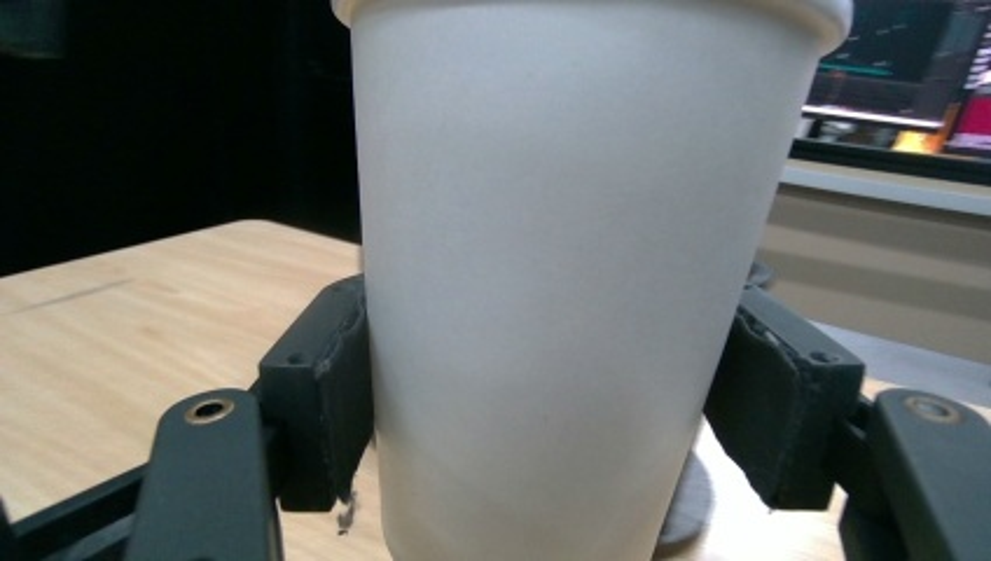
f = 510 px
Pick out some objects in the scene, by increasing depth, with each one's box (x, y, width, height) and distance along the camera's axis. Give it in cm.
gray round object: [652, 451, 61, 108], 23.3 cm
computer monitor: [804, 0, 187, 131], 118.1 cm

